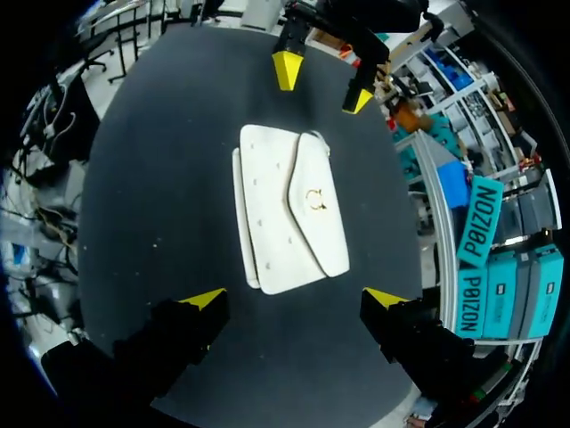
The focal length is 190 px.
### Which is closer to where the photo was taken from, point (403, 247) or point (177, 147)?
Point (177, 147)

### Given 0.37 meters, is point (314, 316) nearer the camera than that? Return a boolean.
True

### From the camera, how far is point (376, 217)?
Approx. 0.355 meters

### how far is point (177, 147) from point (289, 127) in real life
Approx. 0.193 meters

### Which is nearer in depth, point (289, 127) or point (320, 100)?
Point (289, 127)

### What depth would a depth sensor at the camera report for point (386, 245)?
Approx. 0.353 meters

